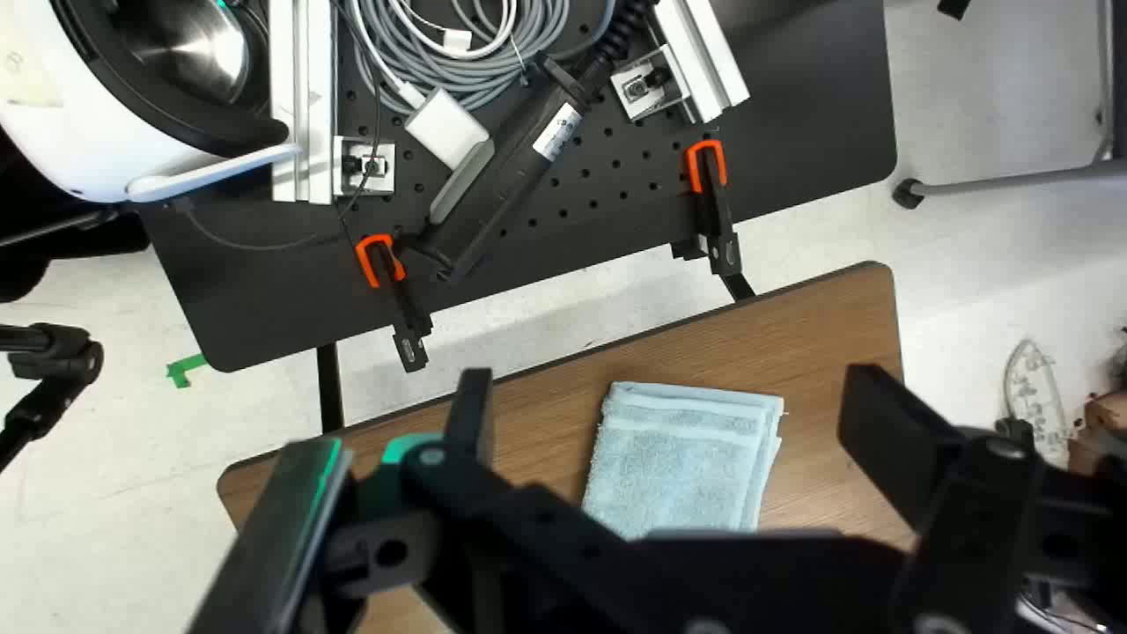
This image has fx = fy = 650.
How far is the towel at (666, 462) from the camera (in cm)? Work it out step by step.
Physical span ≈ 17.8 cm
Endpoints: (591, 455), (769, 473)
Span in pixels = √((769 − 591)² + (473 − 455)²) = 179 px
Distance = focal length × physical span / span in pixels = 650 × 17.8 / 179 = 64.6 cm
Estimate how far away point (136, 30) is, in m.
0.394
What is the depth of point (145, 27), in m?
0.396
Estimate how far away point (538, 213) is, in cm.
51.6
